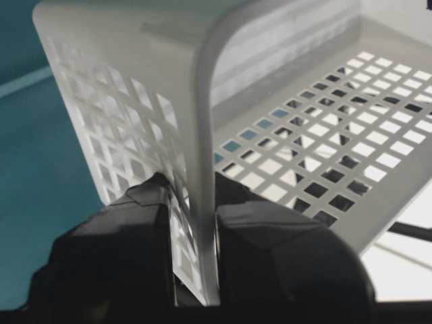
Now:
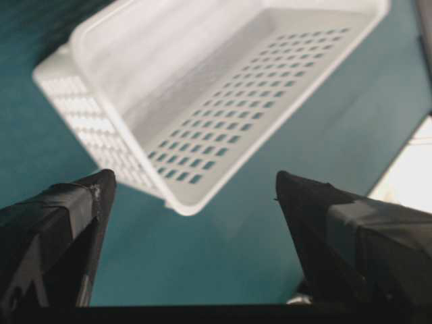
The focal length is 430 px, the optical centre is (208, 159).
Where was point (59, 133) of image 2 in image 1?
out of view
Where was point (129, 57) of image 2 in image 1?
out of view
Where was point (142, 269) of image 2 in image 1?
out of view
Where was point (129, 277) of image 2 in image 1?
out of view
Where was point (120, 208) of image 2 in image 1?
out of view
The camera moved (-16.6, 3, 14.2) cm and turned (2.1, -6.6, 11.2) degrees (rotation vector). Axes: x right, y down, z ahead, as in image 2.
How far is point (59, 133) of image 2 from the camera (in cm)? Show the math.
In image 1: out of view, so can't triangulate
Depth ~ 35.1 cm
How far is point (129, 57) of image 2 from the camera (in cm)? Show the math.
In image 1: out of view, so can't triangulate
Depth ~ 37.3 cm
